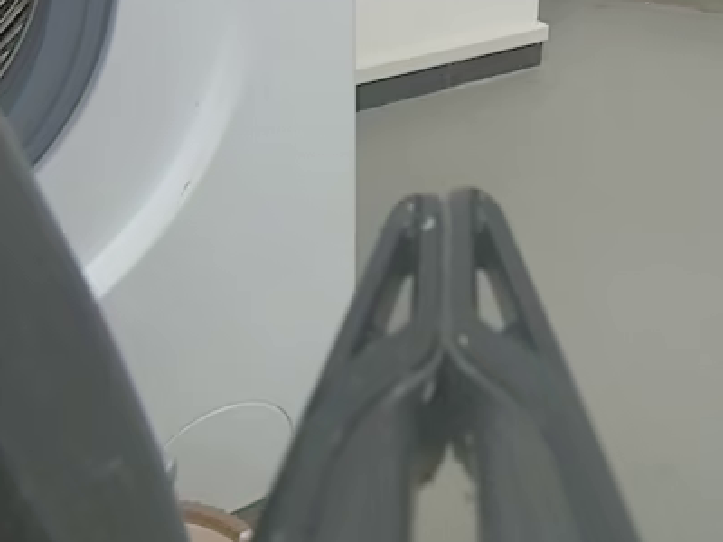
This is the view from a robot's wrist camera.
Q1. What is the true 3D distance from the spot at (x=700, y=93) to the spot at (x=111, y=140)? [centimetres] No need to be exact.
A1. Roughly 105 cm

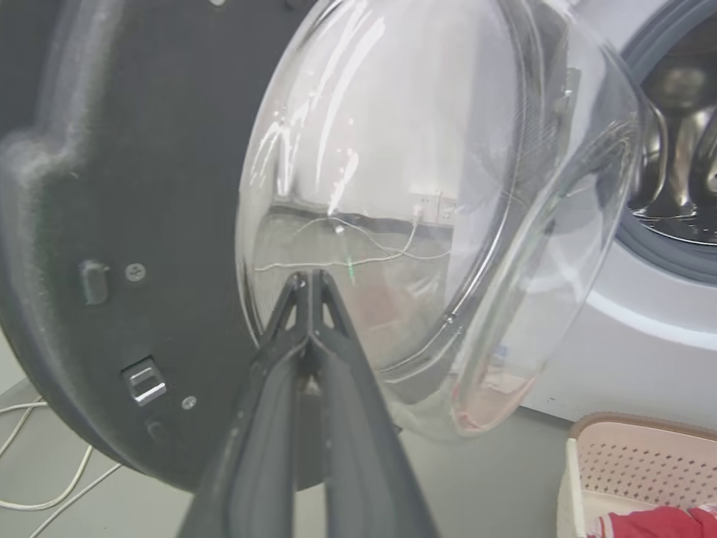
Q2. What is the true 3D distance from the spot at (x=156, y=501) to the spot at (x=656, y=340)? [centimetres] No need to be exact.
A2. Roughly 76 cm

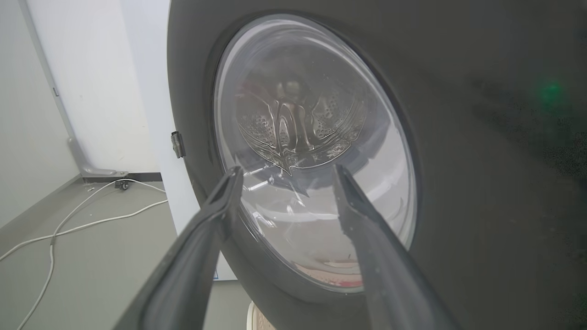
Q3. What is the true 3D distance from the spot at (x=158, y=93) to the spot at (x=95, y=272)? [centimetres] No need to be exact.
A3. Roughly 66 cm

